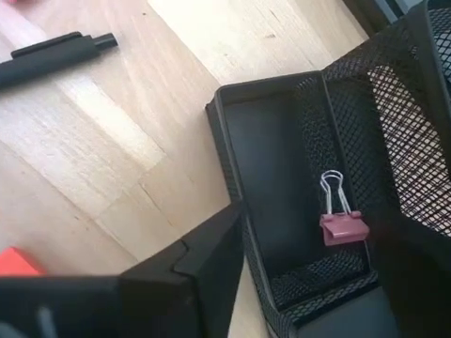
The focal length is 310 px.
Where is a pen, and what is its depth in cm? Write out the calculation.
Location: (43, 57)
Edges: (35, 44), (45, 73)
Apparent size = √((45 - 35)² + (73 - 44)²) = 31 px
Actual size ≈ 1.4 cm
Depth = focal length · actual size / apparent size = 310 · 1.4 / 31 = 14.0 cm
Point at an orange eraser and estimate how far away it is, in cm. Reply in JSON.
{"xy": [12, 263], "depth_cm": 12.9}
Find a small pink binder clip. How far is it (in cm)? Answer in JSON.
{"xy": [344, 226], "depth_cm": 10.1}
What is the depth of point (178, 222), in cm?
15.7
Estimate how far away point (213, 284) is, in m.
0.07
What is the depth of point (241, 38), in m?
0.17
